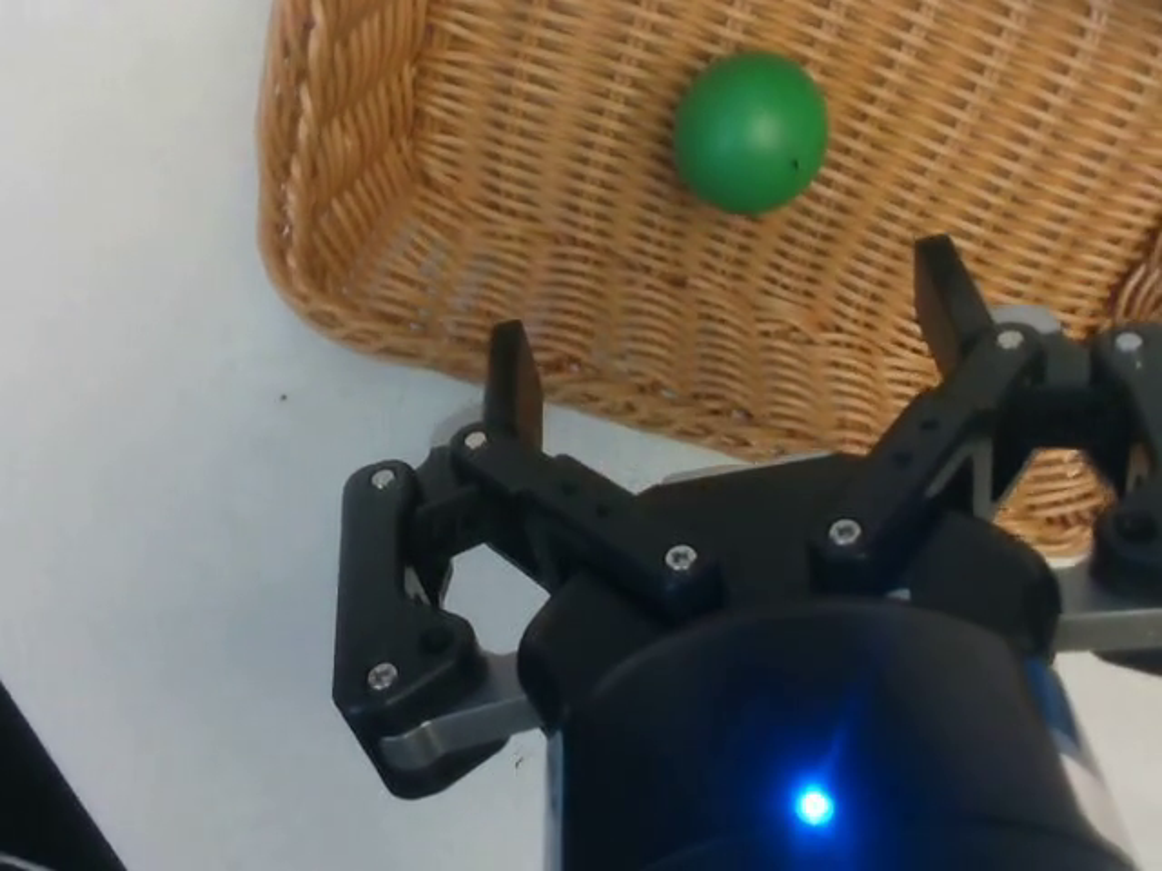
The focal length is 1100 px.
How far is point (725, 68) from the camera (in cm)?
30.1
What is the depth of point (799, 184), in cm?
30.6
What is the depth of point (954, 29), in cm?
31.5
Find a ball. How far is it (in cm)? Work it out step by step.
Location: (750, 135)
Edges: (750, 51), (750, 213)
Apparent size = 213 - 51 = 162 px
Physical size: about 4.3 cm
Depth = focal length * physical size / apparent size = 1100 * 4.3 / 162 = 29.2 cm
